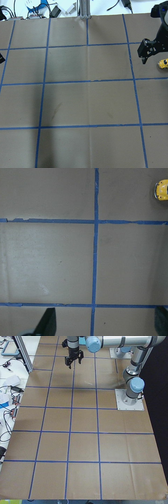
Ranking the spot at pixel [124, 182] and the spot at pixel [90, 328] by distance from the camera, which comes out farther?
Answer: The spot at pixel [90, 328].
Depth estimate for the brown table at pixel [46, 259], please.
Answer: Roughly 44.9 centimeters from the viewpoint.
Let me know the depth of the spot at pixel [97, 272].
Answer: It's about 45.1 centimeters away.
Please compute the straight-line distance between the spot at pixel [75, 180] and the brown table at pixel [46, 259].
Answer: I'd say 21.6 centimeters.
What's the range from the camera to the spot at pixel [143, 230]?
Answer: The spot at pixel [143, 230] sits about 42.1 centimeters away.
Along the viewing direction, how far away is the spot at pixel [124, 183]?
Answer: Maybe 40.0 centimeters.
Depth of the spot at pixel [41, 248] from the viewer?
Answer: The spot at pixel [41, 248] sits about 44.3 centimeters away.
